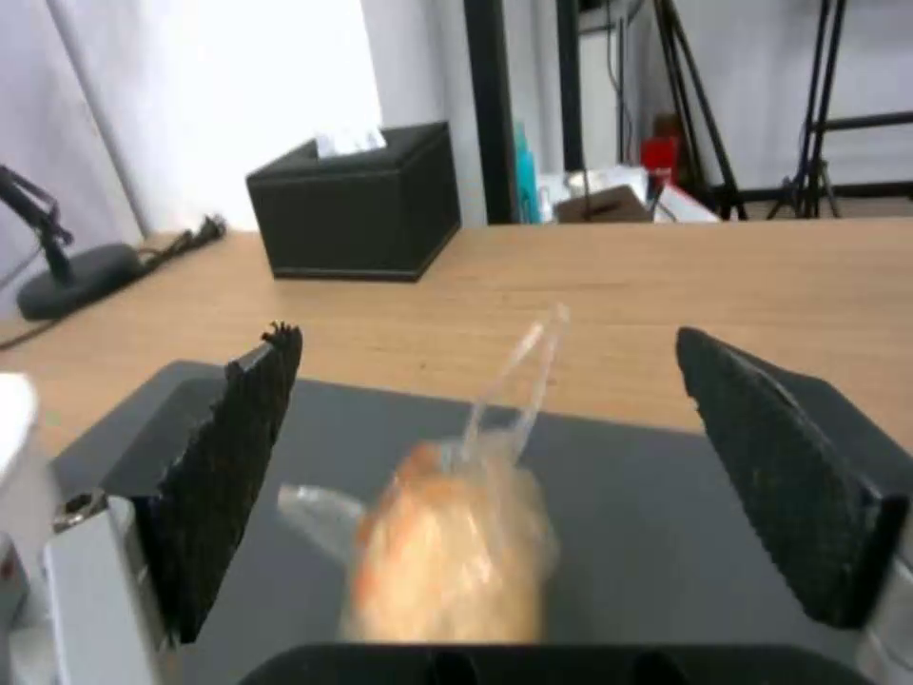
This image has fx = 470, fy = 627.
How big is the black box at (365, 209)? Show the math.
Real size ≈ 22.7 cm
Edge pixels: (259, 223), (458, 197)
Size in pixels = √((458 - 259)² + (223 - 197)²) = 201 px
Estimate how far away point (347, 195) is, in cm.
47.0
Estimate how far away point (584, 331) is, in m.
0.358
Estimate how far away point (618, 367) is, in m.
0.321
